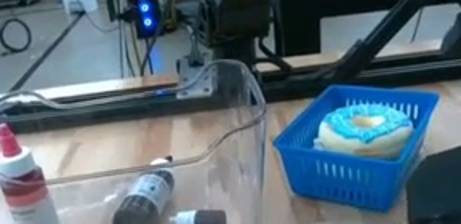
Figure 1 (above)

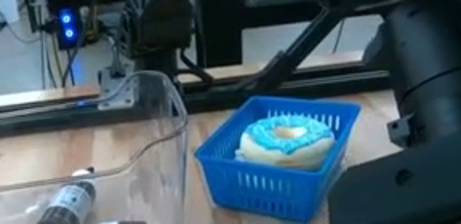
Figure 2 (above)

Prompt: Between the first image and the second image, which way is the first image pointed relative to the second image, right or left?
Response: left

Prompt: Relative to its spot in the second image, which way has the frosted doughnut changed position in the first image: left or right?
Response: right

